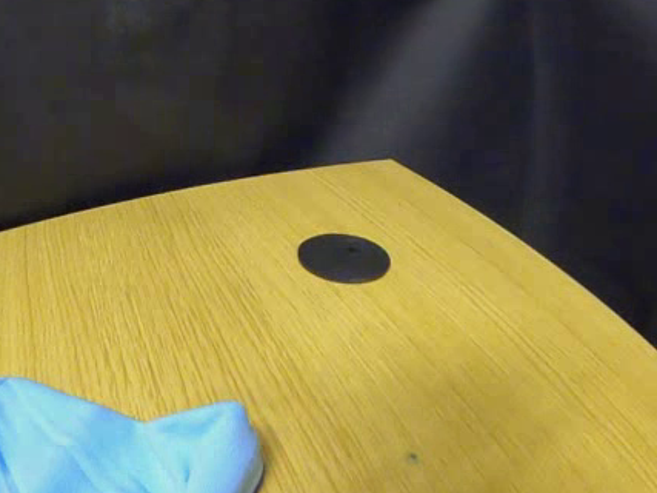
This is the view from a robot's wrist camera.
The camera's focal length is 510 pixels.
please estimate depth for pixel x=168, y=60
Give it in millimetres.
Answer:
The distance from the camera to pixel x=168, y=60 is 321 mm.
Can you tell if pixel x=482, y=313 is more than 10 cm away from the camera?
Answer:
yes
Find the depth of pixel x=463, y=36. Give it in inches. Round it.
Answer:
Pixel x=463, y=36 has a depth from the camera of 19 in.
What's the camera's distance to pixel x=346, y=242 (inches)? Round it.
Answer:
Measured from the camera, pixel x=346, y=242 is 11 in away.
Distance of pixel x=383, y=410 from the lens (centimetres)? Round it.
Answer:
Along the camera's viewing axis, pixel x=383, y=410 is 18 cm out.
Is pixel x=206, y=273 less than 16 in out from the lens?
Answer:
yes
